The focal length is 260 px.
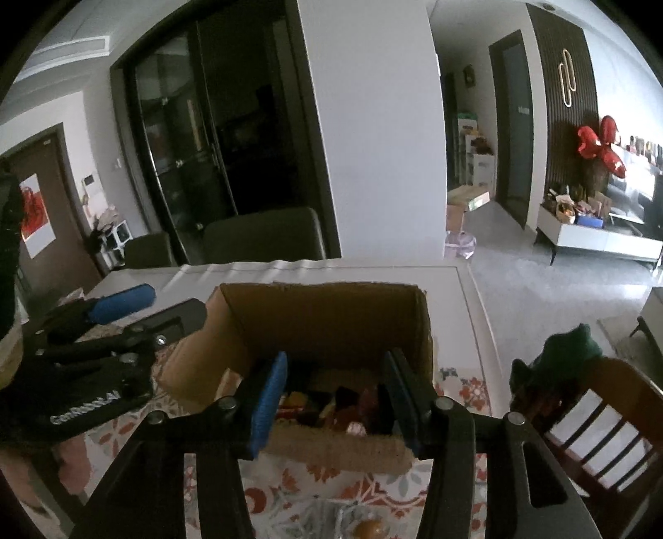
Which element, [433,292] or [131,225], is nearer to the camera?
[433,292]

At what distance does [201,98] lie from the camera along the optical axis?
3.593 ft

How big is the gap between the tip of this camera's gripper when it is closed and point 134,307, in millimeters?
152

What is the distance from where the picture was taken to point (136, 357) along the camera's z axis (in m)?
0.08

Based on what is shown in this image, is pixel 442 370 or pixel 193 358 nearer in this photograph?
pixel 193 358

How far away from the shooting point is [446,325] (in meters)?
0.38

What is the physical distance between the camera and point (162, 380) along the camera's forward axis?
18.4 centimetres

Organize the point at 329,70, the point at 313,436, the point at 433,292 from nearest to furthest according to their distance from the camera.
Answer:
the point at 313,436 < the point at 433,292 < the point at 329,70

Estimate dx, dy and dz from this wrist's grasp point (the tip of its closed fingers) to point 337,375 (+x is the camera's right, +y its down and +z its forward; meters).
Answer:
(0.002, 0.085, 0.202)

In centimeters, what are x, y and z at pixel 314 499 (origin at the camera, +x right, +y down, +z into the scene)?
(-2.3, 23.2, 20.5)

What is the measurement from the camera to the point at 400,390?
0.09 m

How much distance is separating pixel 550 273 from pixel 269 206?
2.16 meters

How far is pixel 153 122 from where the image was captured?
1.21m

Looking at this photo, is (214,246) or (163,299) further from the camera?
(214,246)

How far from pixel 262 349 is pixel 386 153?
1.10 m

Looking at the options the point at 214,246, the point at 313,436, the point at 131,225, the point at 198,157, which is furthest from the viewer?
the point at 131,225

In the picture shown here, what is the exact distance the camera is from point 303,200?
1511 mm

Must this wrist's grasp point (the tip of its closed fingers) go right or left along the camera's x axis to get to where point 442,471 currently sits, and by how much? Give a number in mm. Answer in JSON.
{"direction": "right", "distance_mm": 26}

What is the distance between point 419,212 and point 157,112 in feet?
6.27

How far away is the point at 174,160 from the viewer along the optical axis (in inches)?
54.99

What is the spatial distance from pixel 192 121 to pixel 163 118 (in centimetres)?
30.0

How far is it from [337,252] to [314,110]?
2.653ft

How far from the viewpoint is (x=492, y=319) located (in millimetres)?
1289

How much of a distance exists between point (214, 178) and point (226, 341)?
153.5 centimetres

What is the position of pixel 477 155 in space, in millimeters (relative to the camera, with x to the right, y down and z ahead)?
(1795, -1646, 2573)

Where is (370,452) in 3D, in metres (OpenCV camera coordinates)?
(0.024, 0.115, 0.148)

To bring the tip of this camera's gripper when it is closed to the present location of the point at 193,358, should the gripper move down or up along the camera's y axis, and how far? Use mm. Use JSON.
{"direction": "down", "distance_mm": 41}
